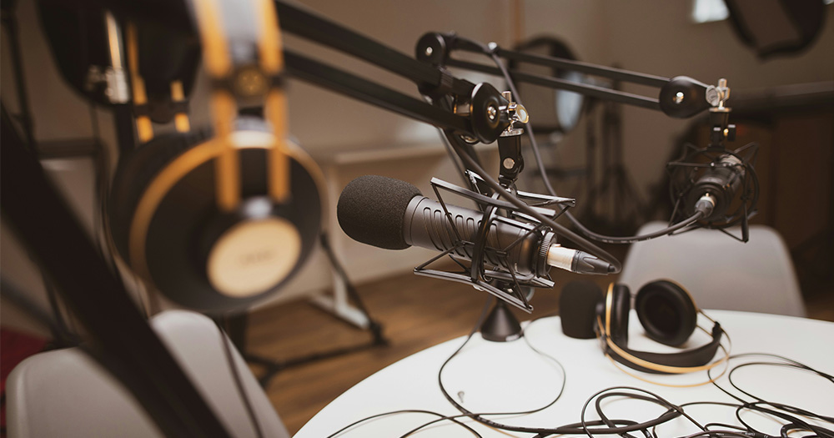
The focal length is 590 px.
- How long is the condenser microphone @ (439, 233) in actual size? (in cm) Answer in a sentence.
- Taking its longest dimension, the condenser microphone @ (439, 233) measures about 21.6 centimetres.
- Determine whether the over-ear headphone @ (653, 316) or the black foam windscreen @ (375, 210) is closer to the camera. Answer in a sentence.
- For the over-ear headphone @ (653, 316) versus the black foam windscreen @ (375, 210), closer to the camera is the black foam windscreen.
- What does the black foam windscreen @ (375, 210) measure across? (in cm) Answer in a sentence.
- Width-wise, the black foam windscreen @ (375, 210) comes in at 5.7 centimetres.
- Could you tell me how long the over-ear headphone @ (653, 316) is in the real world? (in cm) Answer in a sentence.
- The object referred to as the over-ear headphone @ (653, 316) is roughly 21.2 centimetres long.
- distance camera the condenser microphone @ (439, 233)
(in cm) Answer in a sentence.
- The camera's distance to the condenser microphone @ (439, 233) comes out to 44.8 centimetres.
